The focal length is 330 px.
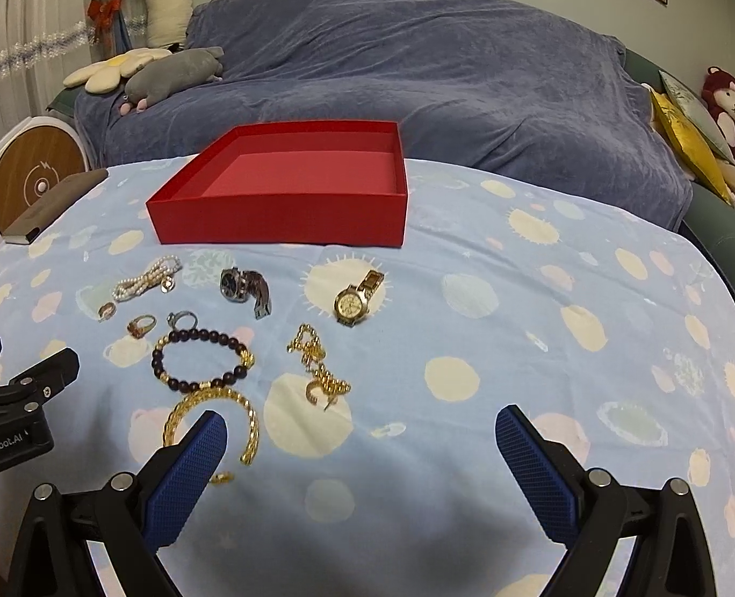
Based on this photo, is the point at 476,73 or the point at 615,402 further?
the point at 476,73

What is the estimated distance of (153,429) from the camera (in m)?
0.154

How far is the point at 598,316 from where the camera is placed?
0.236 m

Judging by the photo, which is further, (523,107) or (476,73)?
(476,73)

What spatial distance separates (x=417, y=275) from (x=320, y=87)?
850mm

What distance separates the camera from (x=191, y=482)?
74 millimetres

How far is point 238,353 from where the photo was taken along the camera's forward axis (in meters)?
0.197

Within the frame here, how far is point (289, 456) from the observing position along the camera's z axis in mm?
154

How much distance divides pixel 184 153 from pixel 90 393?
951mm

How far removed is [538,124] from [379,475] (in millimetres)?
946

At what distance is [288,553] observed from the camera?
11.7 centimetres

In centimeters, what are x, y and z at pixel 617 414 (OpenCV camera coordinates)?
(17.3, 7.7, 17.0)

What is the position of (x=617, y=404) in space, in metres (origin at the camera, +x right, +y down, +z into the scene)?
(0.177, 0.072, 0.175)

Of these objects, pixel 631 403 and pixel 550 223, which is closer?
pixel 631 403

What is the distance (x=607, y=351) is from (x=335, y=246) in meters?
0.243

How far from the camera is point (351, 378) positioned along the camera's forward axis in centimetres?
19.1

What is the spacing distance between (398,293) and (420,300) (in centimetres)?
1.7

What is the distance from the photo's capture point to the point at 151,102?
33.27 inches

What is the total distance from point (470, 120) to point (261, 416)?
84.3 centimetres

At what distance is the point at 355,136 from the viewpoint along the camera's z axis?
0.430 metres

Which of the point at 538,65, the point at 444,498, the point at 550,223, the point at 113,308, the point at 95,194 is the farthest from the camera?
the point at 538,65

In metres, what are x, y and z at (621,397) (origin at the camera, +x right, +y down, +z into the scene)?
(0.185, 0.069, 0.179)

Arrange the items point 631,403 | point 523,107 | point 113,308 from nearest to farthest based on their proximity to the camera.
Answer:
point 631,403, point 113,308, point 523,107
